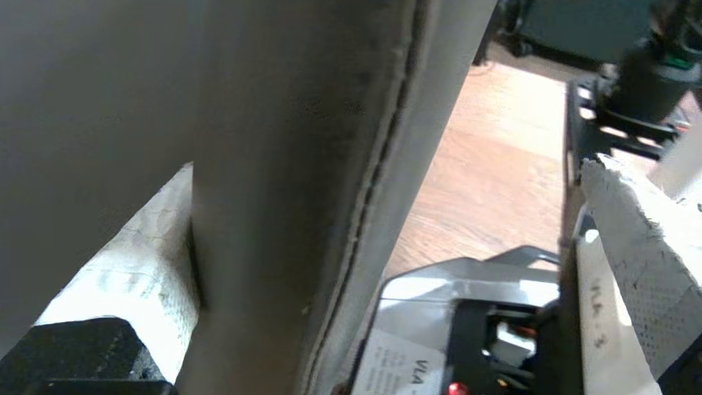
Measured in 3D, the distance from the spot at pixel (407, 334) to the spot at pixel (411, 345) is 16 millimeters.
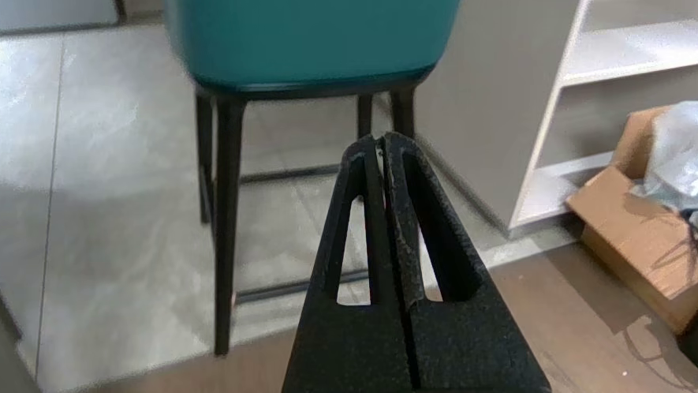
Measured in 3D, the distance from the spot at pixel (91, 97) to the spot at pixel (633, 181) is 1566 millimeters.
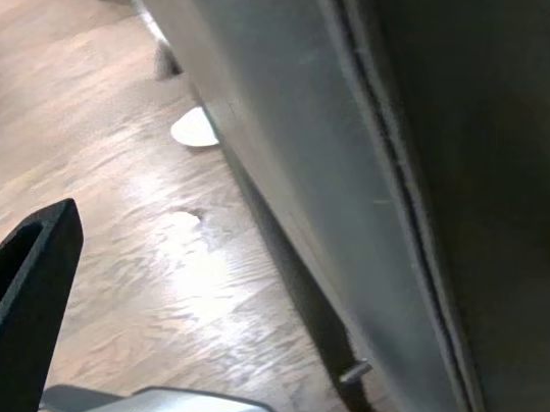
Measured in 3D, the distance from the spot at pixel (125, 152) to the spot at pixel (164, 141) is 93 millimeters.
